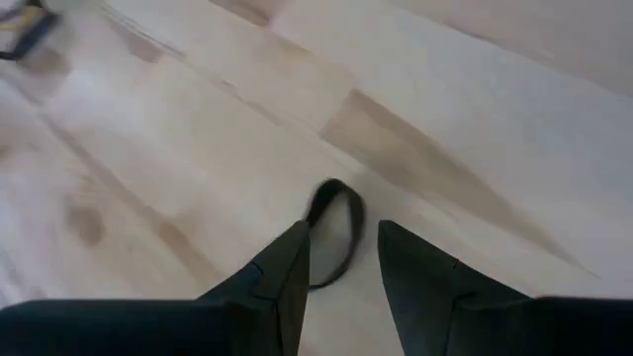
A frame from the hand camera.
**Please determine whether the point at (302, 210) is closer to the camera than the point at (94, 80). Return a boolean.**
True

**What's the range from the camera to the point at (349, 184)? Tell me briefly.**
Estimated at 15.2 centimetres.

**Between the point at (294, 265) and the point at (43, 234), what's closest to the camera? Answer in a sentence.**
The point at (294, 265) is in front.

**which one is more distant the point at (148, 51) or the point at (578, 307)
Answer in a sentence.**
The point at (148, 51) is further.

